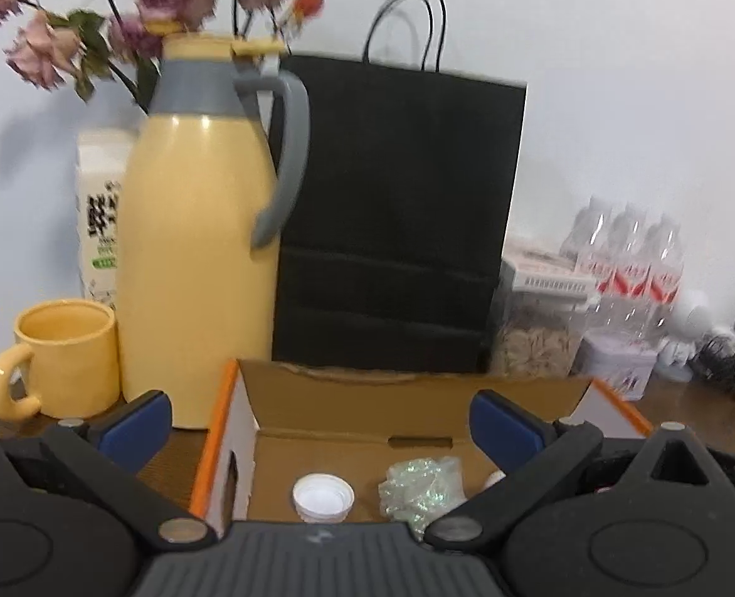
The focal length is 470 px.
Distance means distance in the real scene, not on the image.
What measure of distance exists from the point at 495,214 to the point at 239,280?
0.264 metres

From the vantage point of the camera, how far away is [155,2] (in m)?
0.293

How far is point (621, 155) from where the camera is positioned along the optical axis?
0.558m

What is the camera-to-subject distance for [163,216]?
0.306m

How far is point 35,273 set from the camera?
58.2cm

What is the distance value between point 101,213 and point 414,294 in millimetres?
324

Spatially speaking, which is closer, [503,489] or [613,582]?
[613,582]

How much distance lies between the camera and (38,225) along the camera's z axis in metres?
0.558

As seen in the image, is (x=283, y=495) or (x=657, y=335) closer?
(x=283, y=495)

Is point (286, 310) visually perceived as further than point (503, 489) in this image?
Yes

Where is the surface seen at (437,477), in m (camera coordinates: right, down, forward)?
(0.044, 0.109, 0.269)

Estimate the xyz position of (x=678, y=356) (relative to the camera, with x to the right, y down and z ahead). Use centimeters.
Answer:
(48.2, 9.3, 60.4)

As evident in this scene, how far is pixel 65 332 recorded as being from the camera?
0.370 metres

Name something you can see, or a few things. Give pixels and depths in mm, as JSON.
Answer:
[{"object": "yellow mug", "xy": [64, 359], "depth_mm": 314}, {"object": "black paper bag", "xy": [397, 217], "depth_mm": 468}, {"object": "glittery plastic wrap", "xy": [419, 487], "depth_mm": 266}, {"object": "yellow thermos jug", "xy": [199, 261], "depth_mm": 321}, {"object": "white bottle cap", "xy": [323, 496], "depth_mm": 296}, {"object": "open cardboard box", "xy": [325, 390], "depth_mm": 367}]

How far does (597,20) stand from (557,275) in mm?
371

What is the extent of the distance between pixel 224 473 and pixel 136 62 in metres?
0.399

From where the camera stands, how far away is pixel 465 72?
0.520 meters

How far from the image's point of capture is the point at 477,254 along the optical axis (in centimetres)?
47.3
